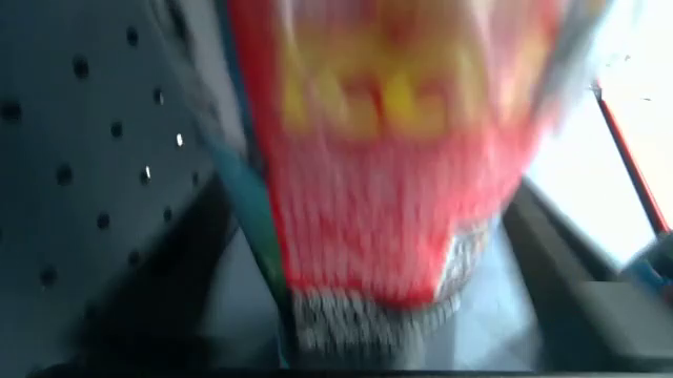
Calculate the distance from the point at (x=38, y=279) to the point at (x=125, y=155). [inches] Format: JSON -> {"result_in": 1.9}
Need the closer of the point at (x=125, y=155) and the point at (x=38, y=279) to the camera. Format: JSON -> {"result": "point at (x=38, y=279)"}
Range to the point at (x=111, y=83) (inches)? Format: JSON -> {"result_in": 4.7}
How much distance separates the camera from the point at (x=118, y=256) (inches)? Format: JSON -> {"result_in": 5.1}
